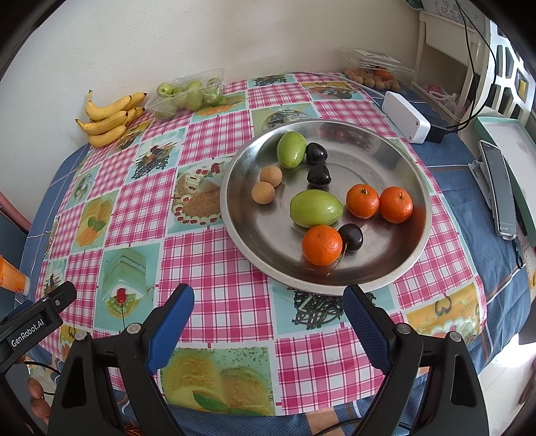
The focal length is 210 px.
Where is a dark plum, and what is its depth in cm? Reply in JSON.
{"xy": [315, 153], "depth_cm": 23.7}
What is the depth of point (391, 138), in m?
0.264
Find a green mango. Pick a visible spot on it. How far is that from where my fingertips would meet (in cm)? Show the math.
Where the fingertips would meet: pixel (268, 287), depth ≈ 12.9 cm
Green mango: pixel (313, 208), depth ≈ 18.6 cm
Forward = object depth - fingertip depth = 18.6 - 12.9 = 5.7 cm
Right of the fingertips ≈ 4.2 cm
Down from the fingertips ≈ -5.7 cm
Straight-line distance = √(forward² + right² + down²) = √(5.7² + 4.2² + (-5.7)²) = 9.1 cm
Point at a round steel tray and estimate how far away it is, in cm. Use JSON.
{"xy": [265, 233], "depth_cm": 21.3}
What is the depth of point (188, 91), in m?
0.333
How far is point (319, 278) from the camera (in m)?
0.172
